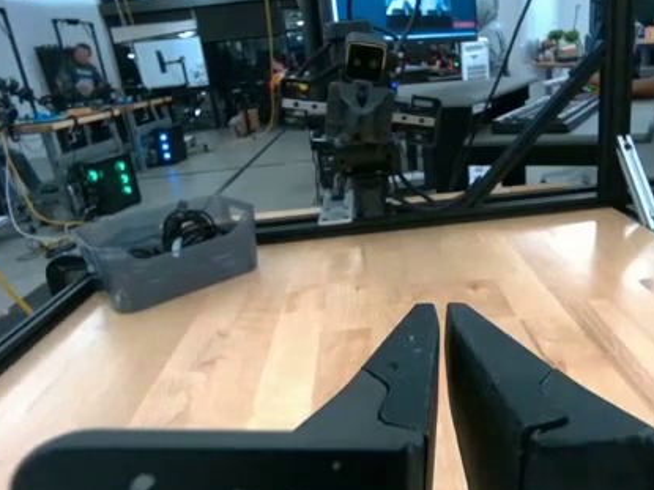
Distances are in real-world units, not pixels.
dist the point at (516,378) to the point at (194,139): 630 centimetres.
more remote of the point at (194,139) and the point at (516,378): The point at (194,139).
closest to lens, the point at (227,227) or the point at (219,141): The point at (227,227).
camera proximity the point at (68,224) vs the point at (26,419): The point at (26,419).
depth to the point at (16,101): 502 centimetres.
